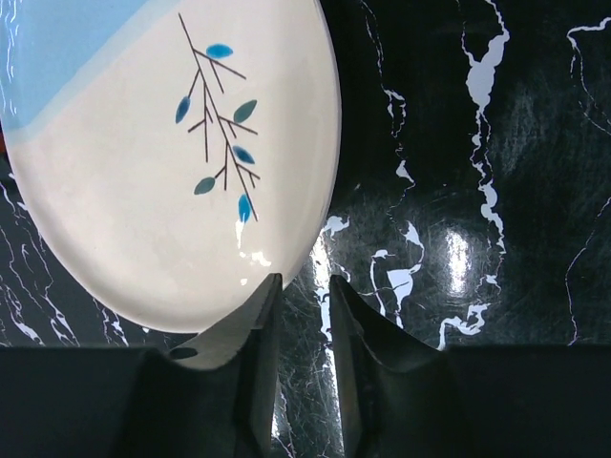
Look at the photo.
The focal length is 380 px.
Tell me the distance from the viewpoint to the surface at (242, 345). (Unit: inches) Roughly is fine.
It's about 3 inches away.

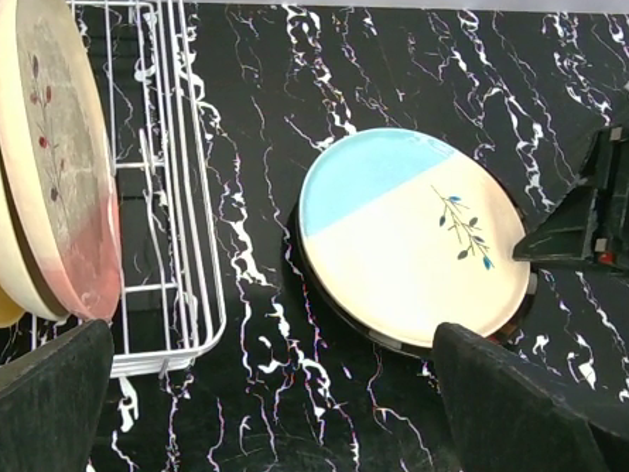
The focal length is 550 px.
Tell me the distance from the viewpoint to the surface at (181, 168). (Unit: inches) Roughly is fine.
It's about 19 inches away.

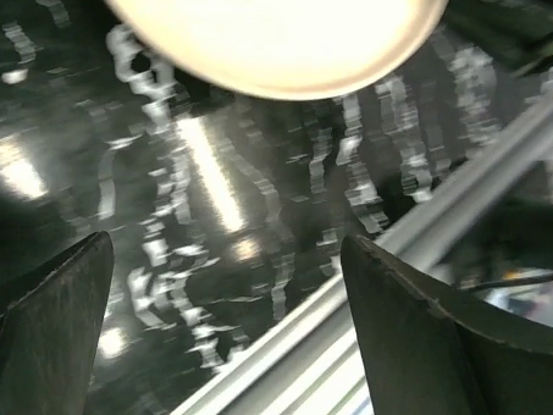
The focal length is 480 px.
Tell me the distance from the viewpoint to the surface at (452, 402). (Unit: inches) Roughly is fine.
It's about 3 inches away.

